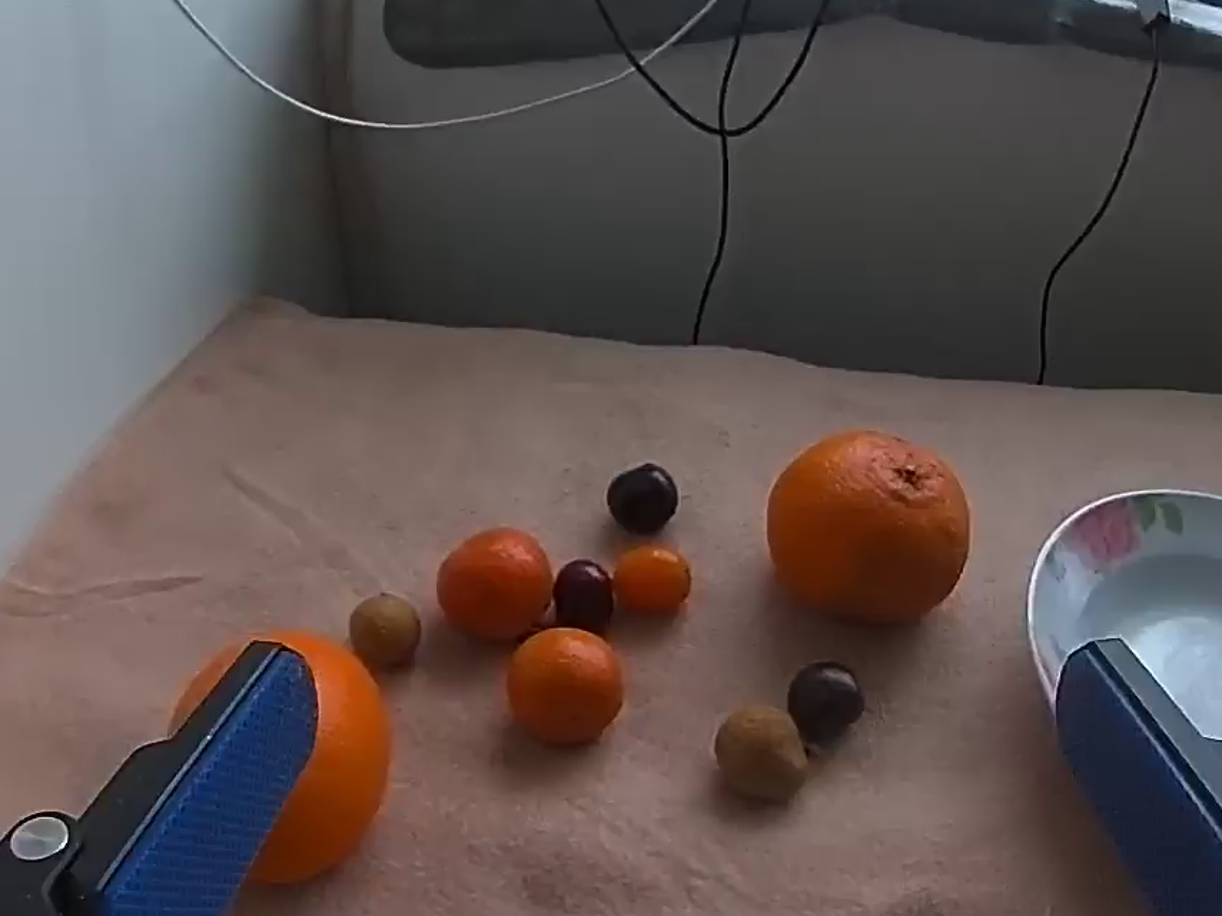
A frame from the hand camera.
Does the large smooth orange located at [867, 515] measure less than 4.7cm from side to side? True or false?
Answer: False
